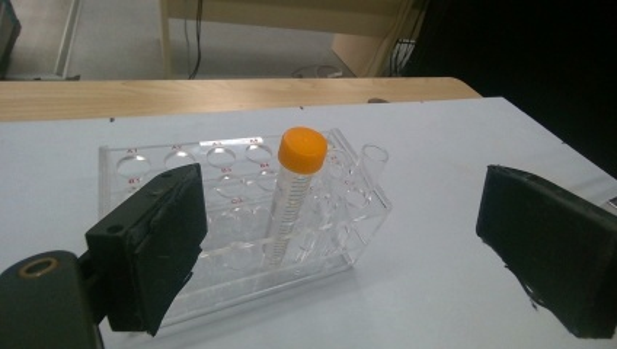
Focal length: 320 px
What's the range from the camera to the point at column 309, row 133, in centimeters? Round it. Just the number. 14
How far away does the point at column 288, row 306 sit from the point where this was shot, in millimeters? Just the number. 210
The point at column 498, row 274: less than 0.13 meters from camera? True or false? false
